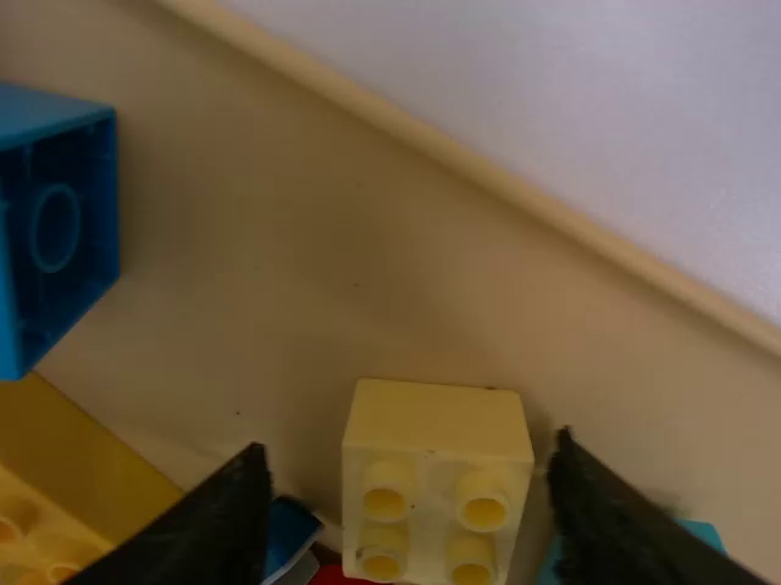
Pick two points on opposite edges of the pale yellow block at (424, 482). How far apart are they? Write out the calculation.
True size ≈ 3.1 cm
Opposite edges: (341, 479), (528, 487)
Size in pixels = √((528 - 341)² + (487 - 479)²) = 187 px
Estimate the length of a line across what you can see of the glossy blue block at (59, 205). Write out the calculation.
True size ≈ 3.7 cm
Opposite edges: (59, 95), (59, 339)
Size in pixels = 339 - 95 = 244 px
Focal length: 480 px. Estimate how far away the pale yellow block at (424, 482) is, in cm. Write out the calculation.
Distance = focal length · true size / size in pixels = 480 · 3.1 / 187 = 8.0 cm
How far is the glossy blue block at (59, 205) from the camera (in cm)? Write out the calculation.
Distance = focal length · true size / size in pixels = 480 · 3.7 / 244 = 7.3 cm
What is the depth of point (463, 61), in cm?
7.0
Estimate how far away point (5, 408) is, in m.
0.093
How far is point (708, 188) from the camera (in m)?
0.076
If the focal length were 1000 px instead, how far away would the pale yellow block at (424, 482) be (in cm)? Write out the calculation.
Distance = focal length · true size / size in pixels = 1000 · 3.1 / 187 = 16.6 cm
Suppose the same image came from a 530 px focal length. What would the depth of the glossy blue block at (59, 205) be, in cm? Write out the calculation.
Distance = focal length · true size / size in pixels = 530 · 3.7 / 244 = 8.0 cm
